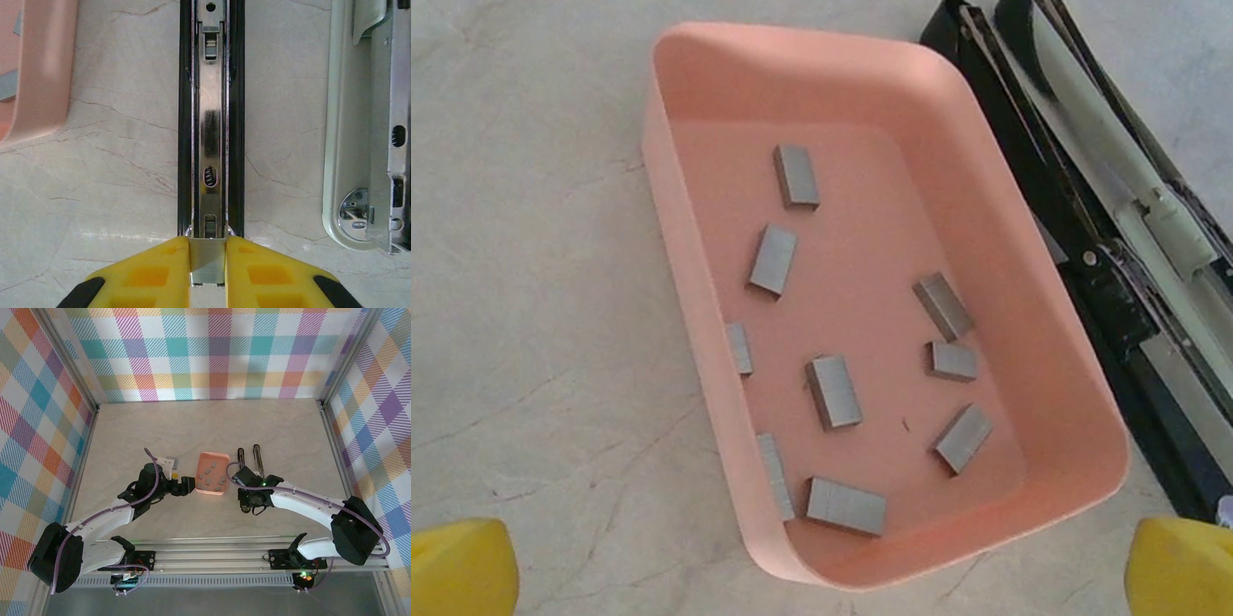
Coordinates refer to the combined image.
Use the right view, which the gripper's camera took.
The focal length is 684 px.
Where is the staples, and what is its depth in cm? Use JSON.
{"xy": [833, 390], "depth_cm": 22.9}
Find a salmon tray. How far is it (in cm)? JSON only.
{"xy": [692, 253], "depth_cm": 19.4}
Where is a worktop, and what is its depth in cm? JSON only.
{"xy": [479, 228], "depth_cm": 20.7}
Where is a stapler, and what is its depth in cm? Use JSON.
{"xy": [1173, 245], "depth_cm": 34.0}
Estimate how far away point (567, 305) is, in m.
0.208
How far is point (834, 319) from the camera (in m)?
0.248
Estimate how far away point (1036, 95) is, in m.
0.370
